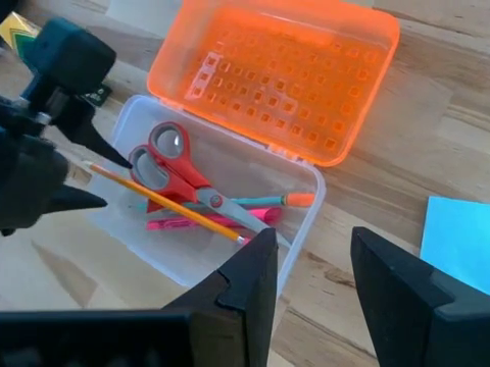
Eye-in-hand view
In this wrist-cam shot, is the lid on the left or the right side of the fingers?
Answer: Left
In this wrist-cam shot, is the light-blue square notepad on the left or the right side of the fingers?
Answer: Right
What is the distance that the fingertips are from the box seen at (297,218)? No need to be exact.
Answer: 179 mm
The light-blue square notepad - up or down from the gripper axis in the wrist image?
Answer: Down
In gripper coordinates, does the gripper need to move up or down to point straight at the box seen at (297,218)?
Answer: Down
